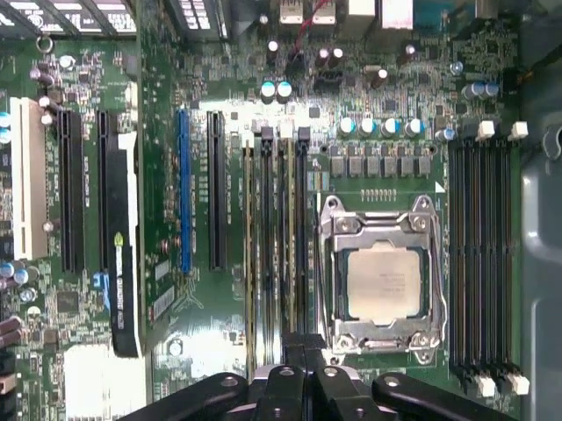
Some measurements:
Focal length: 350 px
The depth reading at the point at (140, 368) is 19.2 cm.
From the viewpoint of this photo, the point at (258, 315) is 20.3 cm away.
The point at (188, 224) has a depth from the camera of 19.9 cm.
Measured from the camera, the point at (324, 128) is 20.6 cm away.
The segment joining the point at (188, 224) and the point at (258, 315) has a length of 6.7 cm.
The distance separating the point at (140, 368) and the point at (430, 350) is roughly 17.1 cm.
